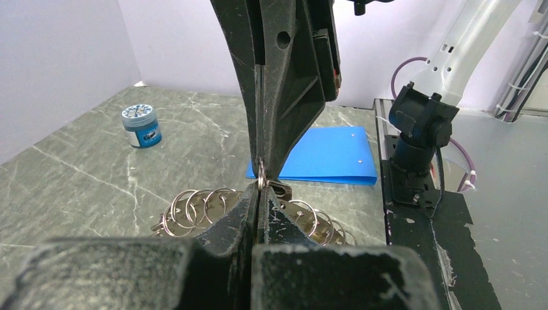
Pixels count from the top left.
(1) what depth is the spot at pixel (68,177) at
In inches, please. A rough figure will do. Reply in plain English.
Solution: Approximately 20 inches.
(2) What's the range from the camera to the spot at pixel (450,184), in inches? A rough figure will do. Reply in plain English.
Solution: Around 19 inches.
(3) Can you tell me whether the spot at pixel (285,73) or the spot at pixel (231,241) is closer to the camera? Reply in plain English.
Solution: That would be the spot at pixel (231,241).
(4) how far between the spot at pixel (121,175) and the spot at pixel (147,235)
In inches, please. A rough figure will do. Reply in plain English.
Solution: Around 6 inches.
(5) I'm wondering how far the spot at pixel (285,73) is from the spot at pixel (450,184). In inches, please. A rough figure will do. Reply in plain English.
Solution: Somewhere around 17 inches.
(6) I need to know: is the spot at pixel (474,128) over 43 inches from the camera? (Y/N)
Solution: N
